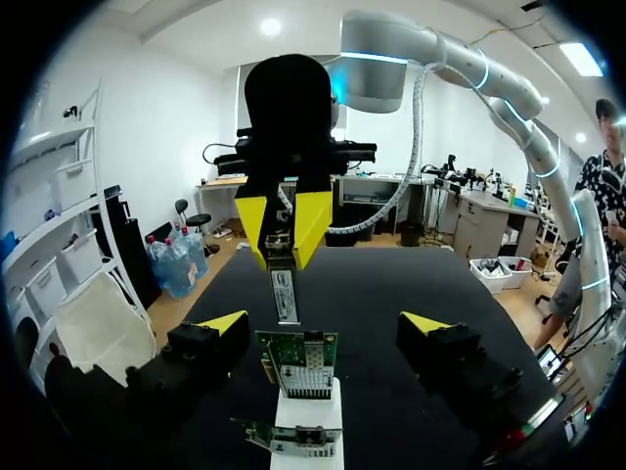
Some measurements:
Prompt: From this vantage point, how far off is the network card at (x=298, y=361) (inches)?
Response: approximately 6.3 inches

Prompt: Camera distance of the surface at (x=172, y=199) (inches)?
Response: approximately 75.1 inches

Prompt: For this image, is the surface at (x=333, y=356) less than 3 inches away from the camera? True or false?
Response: false

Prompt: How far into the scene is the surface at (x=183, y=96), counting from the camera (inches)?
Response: approximately 64.3 inches

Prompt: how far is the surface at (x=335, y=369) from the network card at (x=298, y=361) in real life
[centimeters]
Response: approximately 12.9 centimeters

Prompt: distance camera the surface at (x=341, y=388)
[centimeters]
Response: approximately 22.5 centimeters

